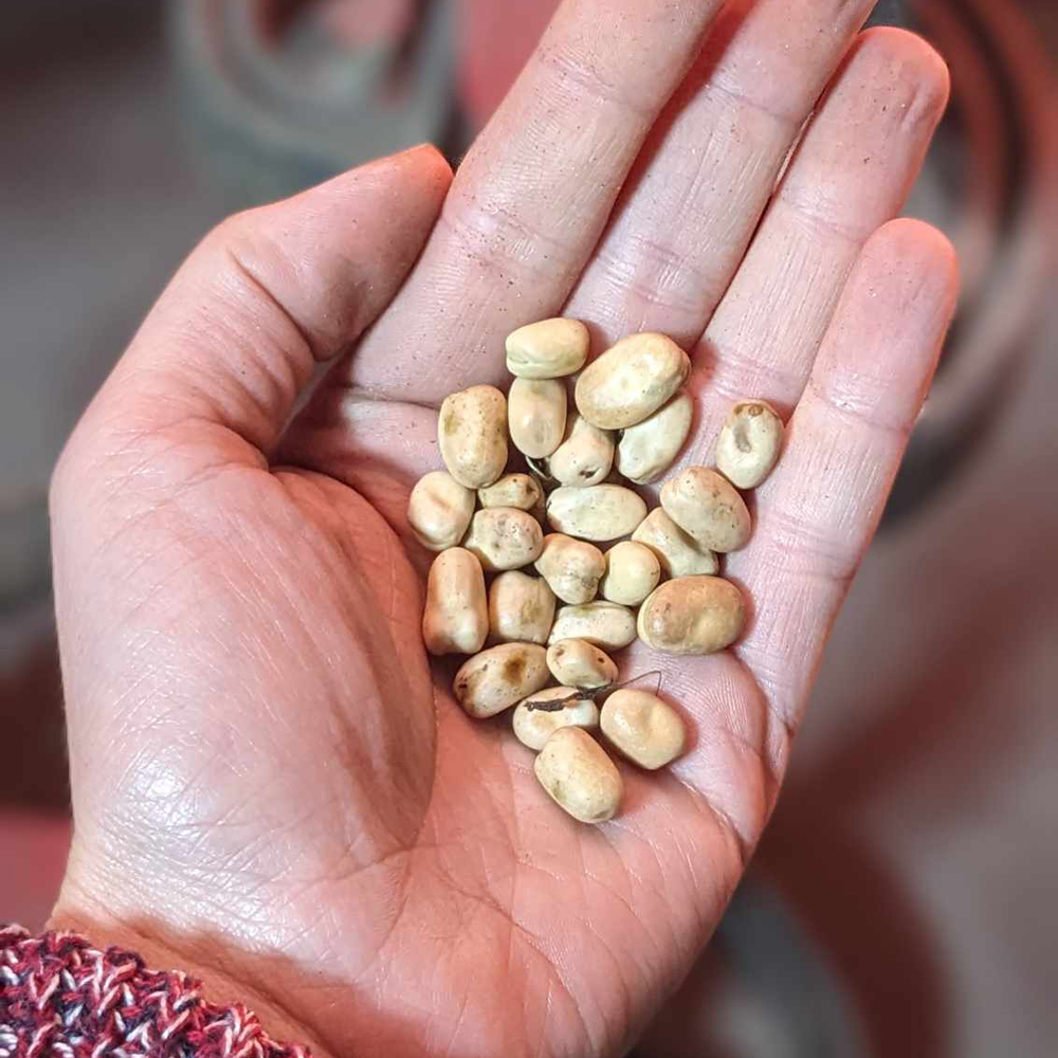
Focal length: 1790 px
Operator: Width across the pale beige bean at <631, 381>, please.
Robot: To grasp the pale beige bean at <631, 381>, the gripper must open about 0.010 m.
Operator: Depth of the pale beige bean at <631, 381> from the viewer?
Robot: From the lens, the pale beige bean at <631, 381> is about 0.231 m away.
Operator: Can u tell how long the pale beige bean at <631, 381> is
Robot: From one end to the other, the pale beige bean at <631, 381> is roughly 0.015 m.
